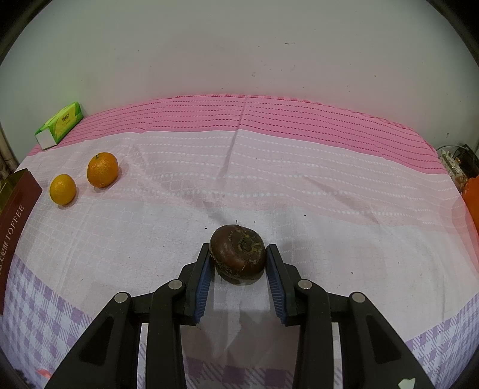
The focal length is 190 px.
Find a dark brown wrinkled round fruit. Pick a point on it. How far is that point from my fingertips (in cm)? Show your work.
Where the fingertips would meet: pixel (240, 254), depth ≈ 12.9 cm
Dark brown wrinkled round fruit: pixel (236, 249), depth ≈ 9.9 cm
Forward = object depth - fingertip depth = 9.9 - 12.9 = -3.0 cm
Right of the fingertips ≈ -0.2 cm
Down from the fingertips ≈ -1.2 cm
Straight-line distance = sqrt(forward^2 + right^2 + down^2) = sqrt((-3.0)^2 + (-0.2)^2 + (-1.2)^2) = 3.2 cm
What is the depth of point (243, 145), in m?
0.20
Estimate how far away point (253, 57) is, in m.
0.26
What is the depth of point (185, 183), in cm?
16.4
